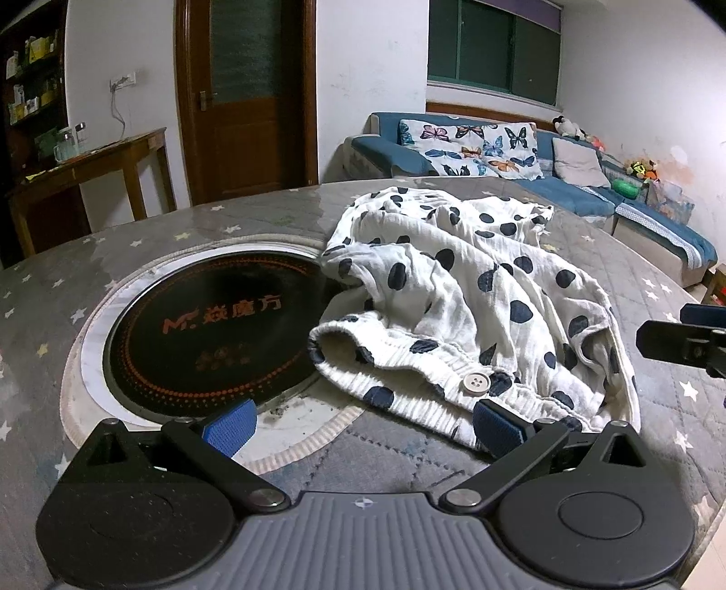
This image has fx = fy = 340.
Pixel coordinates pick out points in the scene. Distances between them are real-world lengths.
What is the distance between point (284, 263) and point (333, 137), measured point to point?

1.991 m

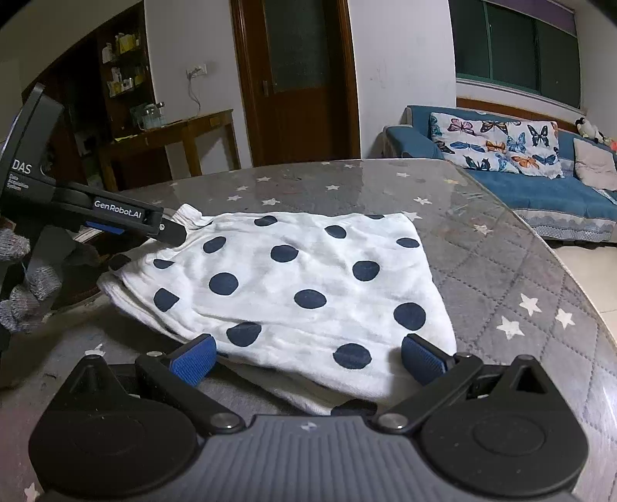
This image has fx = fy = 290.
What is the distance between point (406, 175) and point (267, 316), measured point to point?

0.395 m

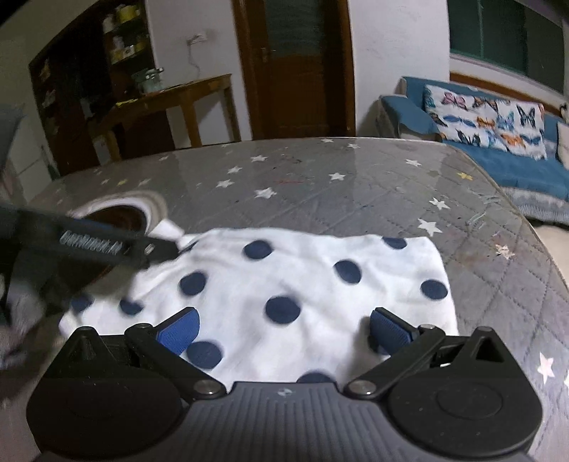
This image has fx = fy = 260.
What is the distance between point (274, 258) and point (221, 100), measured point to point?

2.230 m

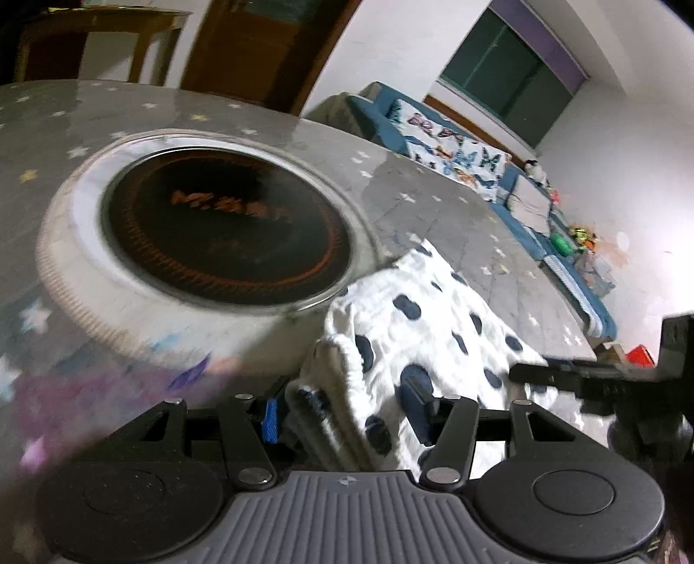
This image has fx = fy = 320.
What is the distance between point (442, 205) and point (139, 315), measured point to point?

0.490 m

